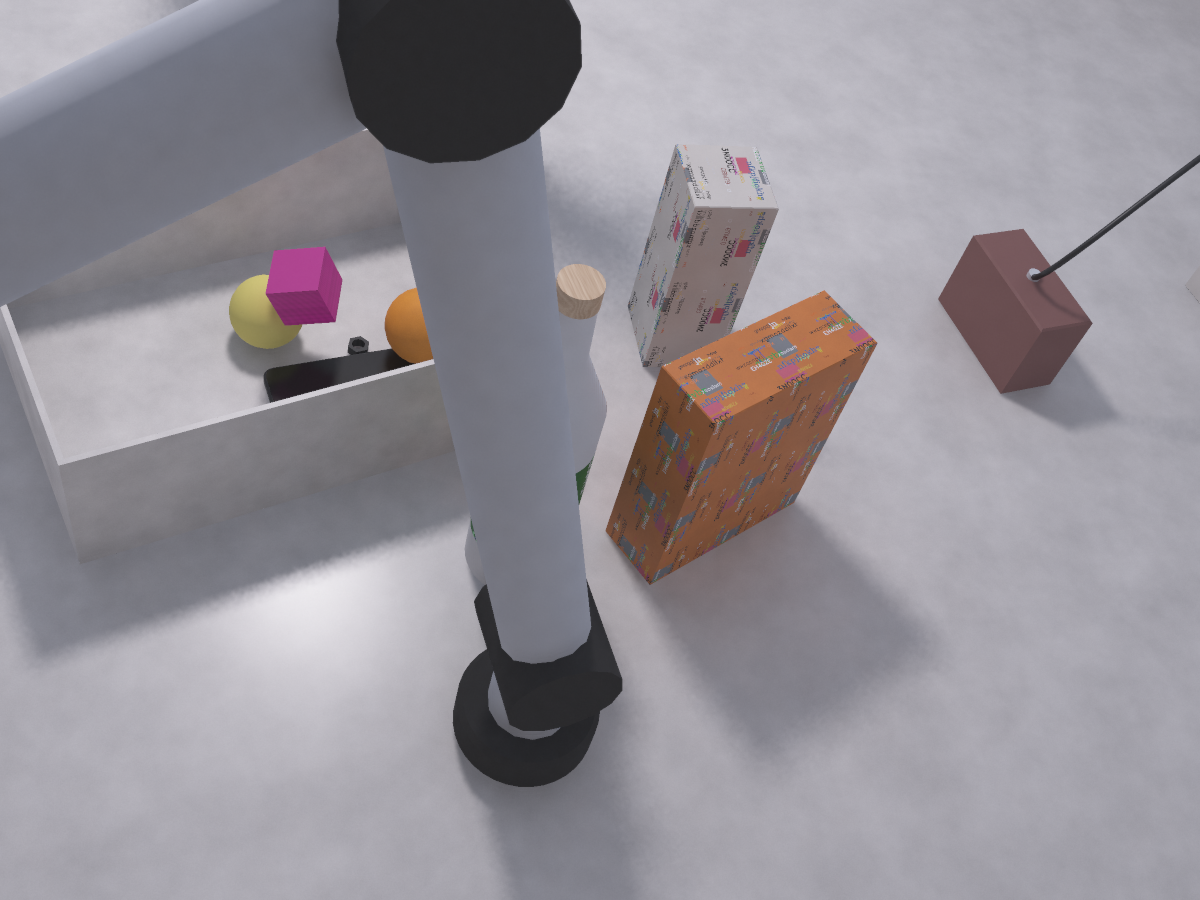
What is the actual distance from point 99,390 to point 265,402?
12.8 centimetres

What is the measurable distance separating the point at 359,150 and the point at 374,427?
273 mm

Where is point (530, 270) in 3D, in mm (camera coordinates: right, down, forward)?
(-28, -72, 533)

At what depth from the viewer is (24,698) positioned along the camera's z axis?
895 mm

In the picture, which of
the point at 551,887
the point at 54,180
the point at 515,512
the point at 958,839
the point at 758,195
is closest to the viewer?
the point at 54,180

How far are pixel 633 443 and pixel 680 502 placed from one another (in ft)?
0.579

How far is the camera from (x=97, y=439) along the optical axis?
1027 mm

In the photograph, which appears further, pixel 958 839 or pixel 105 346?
pixel 105 346

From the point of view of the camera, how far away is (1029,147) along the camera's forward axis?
149.5 cm

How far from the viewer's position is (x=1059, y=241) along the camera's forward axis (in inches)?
55.23

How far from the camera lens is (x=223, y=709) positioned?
917 millimetres

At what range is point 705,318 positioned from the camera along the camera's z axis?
1143mm

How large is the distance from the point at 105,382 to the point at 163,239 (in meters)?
0.134

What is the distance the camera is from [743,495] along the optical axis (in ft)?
3.366

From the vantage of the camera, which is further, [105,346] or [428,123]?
[105,346]

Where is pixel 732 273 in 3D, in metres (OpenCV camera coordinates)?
(0.109, -0.146, 1.103)

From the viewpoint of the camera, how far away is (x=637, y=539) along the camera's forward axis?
103.1 cm
